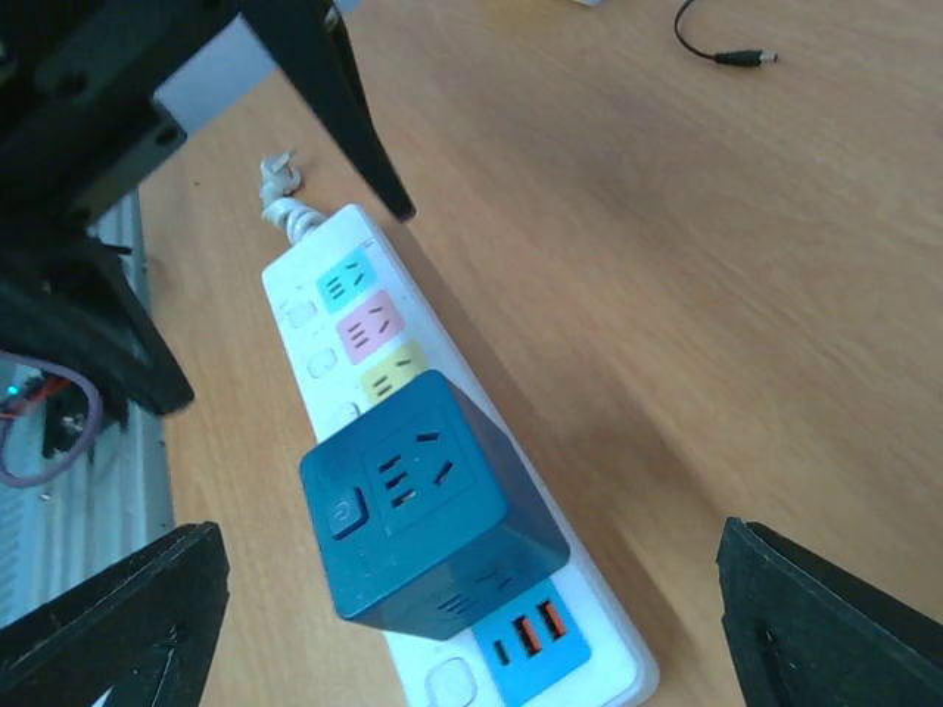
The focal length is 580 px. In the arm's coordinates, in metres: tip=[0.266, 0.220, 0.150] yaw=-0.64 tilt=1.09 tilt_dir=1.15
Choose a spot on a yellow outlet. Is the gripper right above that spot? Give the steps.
Yellow outlet: pixel (404, 364)
Spot straight below the gripper: (609, 643)
Offset right in the picture ≈ -0.082 m
Offset up in the picture ≈ 0.123 m
Picture right, in the arm's axes = (cos(yaw), sin(yaw)) = (cos(-0.64), sin(-0.64)) = (0.802, -0.597)
Picture up, in the arm's axes = (-sin(yaw), cos(yaw)) = (0.597, 0.802)
Move = offset right × picture right + offset up × picture up = -0.082 × (0.802, -0.597) + 0.123 × (0.597, 0.802) = (0.008, 0.148) m
Target = tip + move = (0.266, 0.220) + (0.008, 0.148) = (0.274, 0.368) m
Length of the move = √(0.008² + 0.148²) = 0.148 m
Lined up (within 0.02 m)? 0.148 ≥ 0.02, so no
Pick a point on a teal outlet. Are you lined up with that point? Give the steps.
Teal outlet: pixel (351, 276)
Spot straight below the gripper: (609, 643)
Offset right in the picture ≈ -0.121 m
Offset up in the picture ≈ 0.191 m
Picture right, in the arm's axes = (cos(yaw), sin(yaw)) = (cos(-0.64), sin(-0.64)) = (0.802, -0.597)
Picture up, in the arm's axes = (-sin(yaw), cos(yaw)) = (0.597, 0.802)
Move = offset right × picture right + offset up × picture up = -0.121 × (0.802, -0.597) + 0.191 × (0.597, 0.802) = (0.017, 0.225) m
Target = tip + move = (0.266, 0.220) + (0.017, 0.225) = (0.283, 0.445) m
Length of the move = √(0.017² + 0.225²) = 0.226 m
Lined up (within 0.02 m)? 0.226 ≥ 0.02, so no
